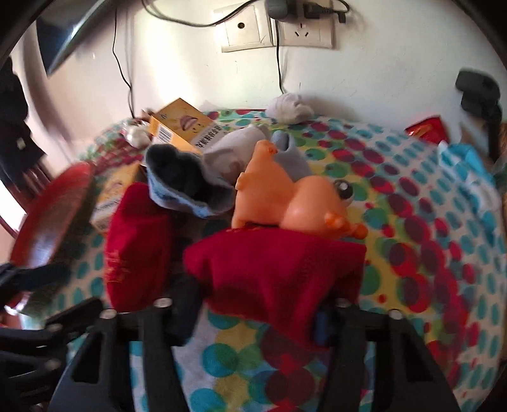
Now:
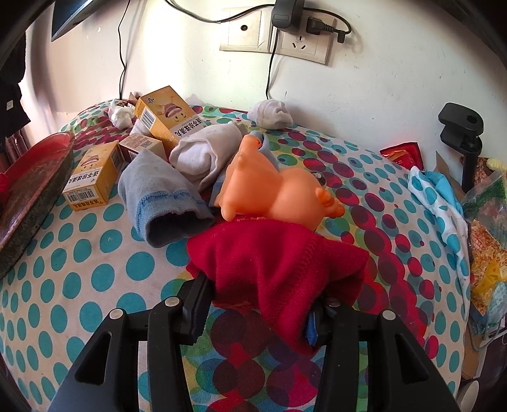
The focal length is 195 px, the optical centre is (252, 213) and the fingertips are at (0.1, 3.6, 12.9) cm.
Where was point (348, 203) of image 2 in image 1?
[384, 191]
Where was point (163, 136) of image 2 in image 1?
[185, 149]
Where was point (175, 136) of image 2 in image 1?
[197, 148]
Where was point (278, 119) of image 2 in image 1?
[298, 113]
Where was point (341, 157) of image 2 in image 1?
[368, 143]
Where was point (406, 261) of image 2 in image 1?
[447, 247]
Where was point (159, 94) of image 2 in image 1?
[171, 108]
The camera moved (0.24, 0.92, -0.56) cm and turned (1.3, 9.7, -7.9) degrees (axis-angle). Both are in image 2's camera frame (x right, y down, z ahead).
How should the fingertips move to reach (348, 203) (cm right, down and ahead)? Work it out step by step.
Same point in image 1: (384, 191)
Lens distortion: too large to triangulate
Depth ≈ 18.5 cm
Right of the camera ≈ 10.0 cm
Down from the camera ≈ -1.1 cm
From the fingertips = (right, down, depth) − fingertips = (10.0, -1.1, 18.5) − (0.1, 3.6, 12.9) = (9.9, -4.7, 5.6) cm
Between the fingers? no
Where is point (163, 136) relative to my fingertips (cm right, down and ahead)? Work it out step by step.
Same point in image 1: (185, 149)
Lens distortion: too large to triangulate
Depth ≈ 18.9 cm
Right of the camera ≈ -9.9 cm
Down from the camera ≈ -8.6 cm
From the fingertips = (right, down, depth) − fingertips = (-9.9, -8.6, 18.9) − (0.1, 3.6, 12.9) = (-10.0, -12.2, 6.0) cm
Between the fingers? no
